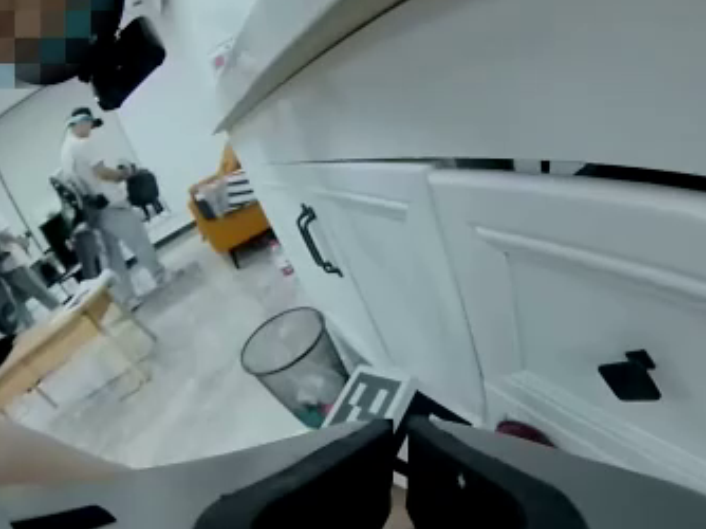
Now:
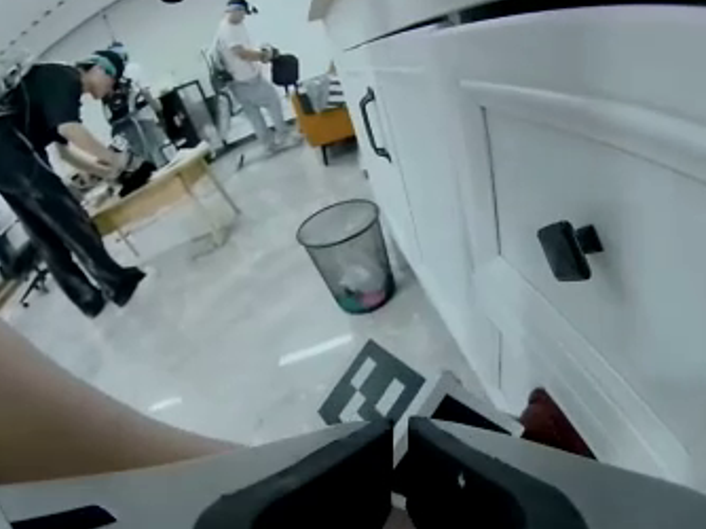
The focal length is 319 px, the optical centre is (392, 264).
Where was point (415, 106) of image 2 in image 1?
[384, 233]
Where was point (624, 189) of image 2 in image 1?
[684, 326]
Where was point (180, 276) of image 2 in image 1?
[111, 423]
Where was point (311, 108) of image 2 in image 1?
[212, 213]
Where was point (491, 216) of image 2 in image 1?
[510, 339]
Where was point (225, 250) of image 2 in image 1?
[153, 385]
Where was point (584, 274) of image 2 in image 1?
[656, 396]
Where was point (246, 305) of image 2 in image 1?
[197, 447]
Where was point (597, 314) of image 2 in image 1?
[649, 408]
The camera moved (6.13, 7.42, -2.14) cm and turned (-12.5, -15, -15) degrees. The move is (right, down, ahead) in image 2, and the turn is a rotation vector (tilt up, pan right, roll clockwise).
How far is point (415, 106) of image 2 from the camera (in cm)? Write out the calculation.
Match in image 1: (384, 233)
Lens distortion: too large to triangulate
Depth by eye ≈ 29.9 cm
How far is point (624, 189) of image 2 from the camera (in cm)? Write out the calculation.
Match in image 1: (684, 326)
Lens distortion: too large to triangulate
Depth by eye ≈ 10.8 cm
